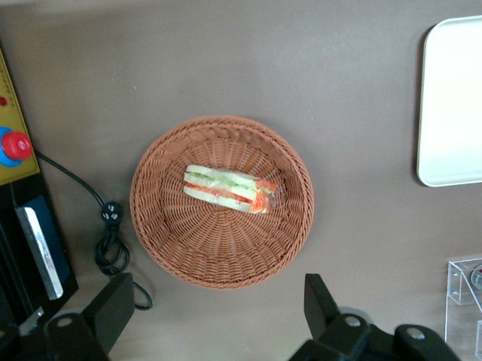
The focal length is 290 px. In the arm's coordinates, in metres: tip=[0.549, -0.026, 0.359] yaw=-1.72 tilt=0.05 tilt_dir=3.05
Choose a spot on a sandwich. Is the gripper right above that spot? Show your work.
Sandwich: at (228, 188)
Spot straight below the gripper: (232, 182)
Gap right in the picture ≈ -0.006 m
Gap up in the picture ≈ -0.009 m
Picture right, in the arm's axes = (cos(yaw), sin(yaw)) = (cos(-1.72), sin(-1.72)) = (-0.149, -0.989)
Picture up, in the arm's axes = (-sin(yaw), cos(yaw)) = (0.989, -0.149)
Move = gap right × picture right + gap up × picture up = -0.006 × (-0.149, -0.989) + (-0.009) × (0.989, -0.149) = (-0.008, 0.007) m
New position = tip + move = (0.549, -0.026) + (-0.008, 0.007) = (0.541, -0.019) m
Length of the move = √((-0.008)² + 0.007²) = 0.011 m
Lined up (within 0.02 m)? 0.011 < 0.02, so yes
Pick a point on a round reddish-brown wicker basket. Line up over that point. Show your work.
Round reddish-brown wicker basket: at (218, 271)
Spot straight below the gripper: (232, 182)
Gap right in the picture ≈ -0.031 m
Gap up in the picture ≈ -0.180 m
Picture right, in the arm's axes = (cos(yaw), sin(yaw)) = (cos(-1.72), sin(-1.72)) = (-0.149, -0.989)
Picture up, in the arm's axes = (-sin(yaw), cos(yaw)) = (0.989, -0.149)
Move = gap right × picture right + gap up × picture up = -0.031 × (-0.149, -0.989) + (-0.180) × (0.989, -0.149) = (-0.173, 0.057) m
New position = tip + move = (0.549, -0.026) + (-0.173, 0.057) = (0.376, 0.031) m
Length of the move = √((-0.173)² + 0.057²) = 0.182 m
Already lined up (within 0.02 m)? 0.182 ≥ 0.02, so no
